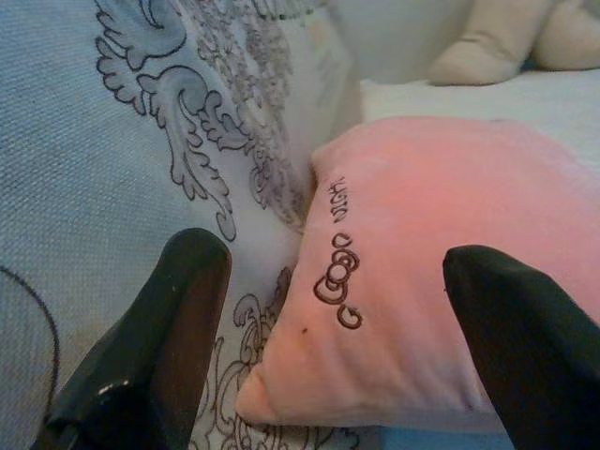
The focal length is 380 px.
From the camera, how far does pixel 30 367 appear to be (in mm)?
107

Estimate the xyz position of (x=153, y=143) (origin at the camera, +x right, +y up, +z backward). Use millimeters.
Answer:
(-70, 39, -178)

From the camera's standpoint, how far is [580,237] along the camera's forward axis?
209 mm

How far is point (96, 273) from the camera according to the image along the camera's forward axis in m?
0.132

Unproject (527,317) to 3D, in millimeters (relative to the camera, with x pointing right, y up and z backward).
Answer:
(41, -17, -69)

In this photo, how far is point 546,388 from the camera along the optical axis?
0.213 ft

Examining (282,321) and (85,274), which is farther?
(282,321)

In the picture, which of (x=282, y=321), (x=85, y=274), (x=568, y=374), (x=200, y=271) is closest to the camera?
(x=568, y=374)

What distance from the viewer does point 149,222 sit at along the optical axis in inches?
6.33

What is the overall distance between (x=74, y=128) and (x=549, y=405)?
0.159 metres

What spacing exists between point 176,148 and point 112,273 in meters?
0.081

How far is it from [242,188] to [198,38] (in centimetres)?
10.1

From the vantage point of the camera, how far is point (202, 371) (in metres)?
0.085

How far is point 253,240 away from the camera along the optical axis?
0.248 m

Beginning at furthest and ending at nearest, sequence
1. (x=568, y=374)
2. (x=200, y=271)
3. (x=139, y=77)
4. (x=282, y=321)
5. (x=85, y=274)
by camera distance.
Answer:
(x=282, y=321), (x=139, y=77), (x=85, y=274), (x=200, y=271), (x=568, y=374)

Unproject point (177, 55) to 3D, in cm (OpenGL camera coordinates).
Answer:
(-7.1, 9.7, -21.6)

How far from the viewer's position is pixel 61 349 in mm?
116

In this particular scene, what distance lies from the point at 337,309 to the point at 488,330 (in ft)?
0.432

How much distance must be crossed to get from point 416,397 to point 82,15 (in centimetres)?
22.7

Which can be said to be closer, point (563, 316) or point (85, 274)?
point (563, 316)

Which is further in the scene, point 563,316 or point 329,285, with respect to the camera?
point 329,285

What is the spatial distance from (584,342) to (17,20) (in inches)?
7.08

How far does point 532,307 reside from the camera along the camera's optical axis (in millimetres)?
70
